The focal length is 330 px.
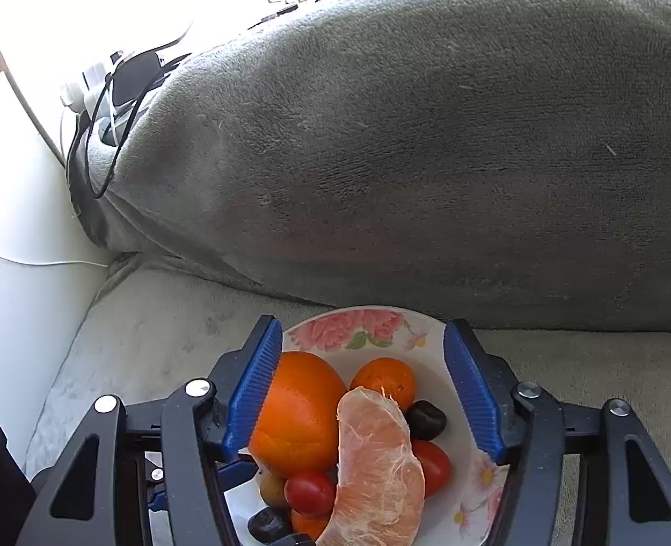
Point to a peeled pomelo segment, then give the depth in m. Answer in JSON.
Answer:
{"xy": [377, 486], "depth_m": 0.118}

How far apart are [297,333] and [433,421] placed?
105 mm

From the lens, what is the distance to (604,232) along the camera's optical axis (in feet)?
0.340

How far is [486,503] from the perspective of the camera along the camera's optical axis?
116 mm

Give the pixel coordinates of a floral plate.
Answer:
[471,517]

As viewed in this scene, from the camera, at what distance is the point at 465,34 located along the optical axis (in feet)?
0.237

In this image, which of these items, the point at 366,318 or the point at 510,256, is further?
the point at 366,318

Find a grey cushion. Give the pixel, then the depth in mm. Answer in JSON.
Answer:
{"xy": [465, 142], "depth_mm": 101}

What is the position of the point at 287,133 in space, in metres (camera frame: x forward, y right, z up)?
(0.122, -0.020, 0.055)

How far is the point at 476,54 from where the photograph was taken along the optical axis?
7.4cm

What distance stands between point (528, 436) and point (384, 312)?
14.5cm

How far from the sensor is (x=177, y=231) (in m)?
0.282

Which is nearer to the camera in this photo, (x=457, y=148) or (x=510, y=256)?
(x=457, y=148)

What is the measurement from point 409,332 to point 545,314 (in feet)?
0.282

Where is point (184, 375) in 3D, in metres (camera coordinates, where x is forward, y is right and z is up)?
(0.273, -0.139, -0.097)

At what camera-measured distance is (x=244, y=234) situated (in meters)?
0.195

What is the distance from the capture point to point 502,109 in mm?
85

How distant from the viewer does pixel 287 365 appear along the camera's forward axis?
0.171 metres

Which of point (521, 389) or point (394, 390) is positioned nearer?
point (521, 389)

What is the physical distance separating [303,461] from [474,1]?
19.4cm
